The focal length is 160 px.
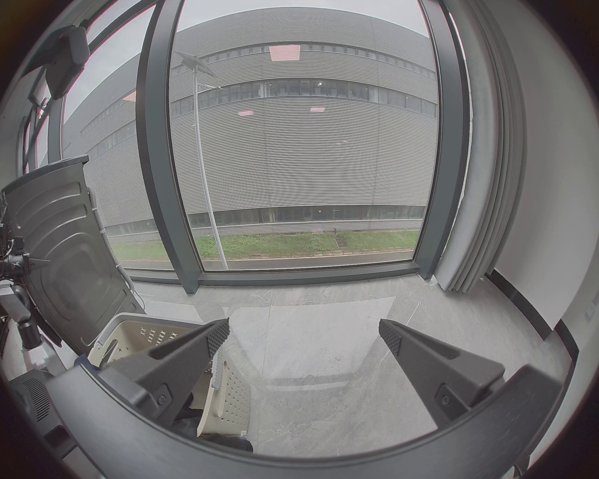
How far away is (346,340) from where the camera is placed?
596mm

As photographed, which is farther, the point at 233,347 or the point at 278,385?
the point at 233,347

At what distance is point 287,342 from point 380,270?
678 millimetres

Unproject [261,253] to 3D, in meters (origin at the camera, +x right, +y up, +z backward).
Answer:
(-0.217, -0.081, -0.911)

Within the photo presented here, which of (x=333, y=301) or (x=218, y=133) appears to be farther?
(x=333, y=301)

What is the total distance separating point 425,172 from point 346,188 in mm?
487

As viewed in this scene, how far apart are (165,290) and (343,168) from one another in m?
1.263

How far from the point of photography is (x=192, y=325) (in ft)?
1.015

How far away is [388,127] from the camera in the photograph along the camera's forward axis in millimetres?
627

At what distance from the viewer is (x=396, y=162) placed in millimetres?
709

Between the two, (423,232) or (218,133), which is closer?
(218,133)

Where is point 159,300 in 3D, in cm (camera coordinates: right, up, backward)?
(-84.9, -37.1, -75.6)

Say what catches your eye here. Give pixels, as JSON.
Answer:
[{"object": "curtain", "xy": [487, 187]}]

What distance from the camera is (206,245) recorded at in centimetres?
87.2

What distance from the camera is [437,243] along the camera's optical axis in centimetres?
76.2

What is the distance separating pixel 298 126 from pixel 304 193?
0.311 m

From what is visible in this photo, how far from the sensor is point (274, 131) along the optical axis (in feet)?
2.062

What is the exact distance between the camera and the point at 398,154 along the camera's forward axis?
0.689 m
